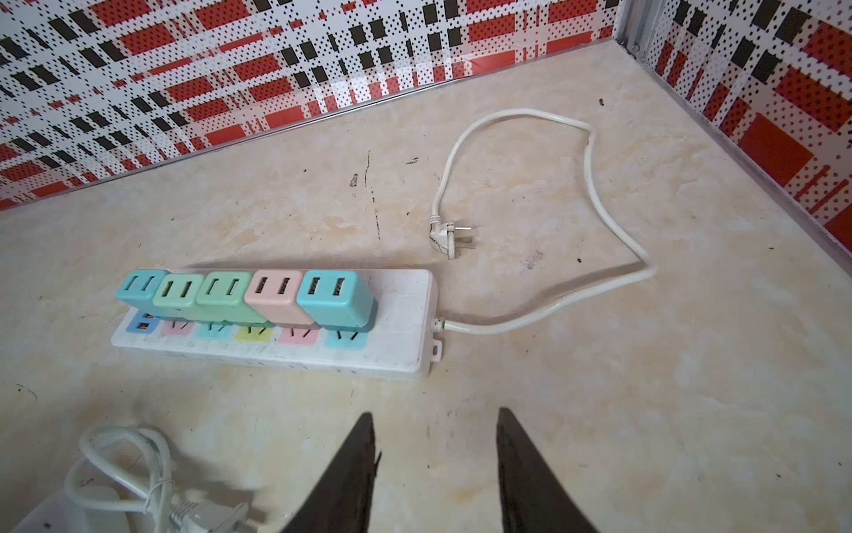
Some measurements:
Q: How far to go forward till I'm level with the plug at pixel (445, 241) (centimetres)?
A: ~17.7 cm
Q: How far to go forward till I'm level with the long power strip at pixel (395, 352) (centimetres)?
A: ~10.1 cm
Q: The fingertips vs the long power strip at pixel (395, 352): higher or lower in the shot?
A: lower
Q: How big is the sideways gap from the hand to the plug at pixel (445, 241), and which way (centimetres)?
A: right: 1.5 cm
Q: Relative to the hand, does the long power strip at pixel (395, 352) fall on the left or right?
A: left
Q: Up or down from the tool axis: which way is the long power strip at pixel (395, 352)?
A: down
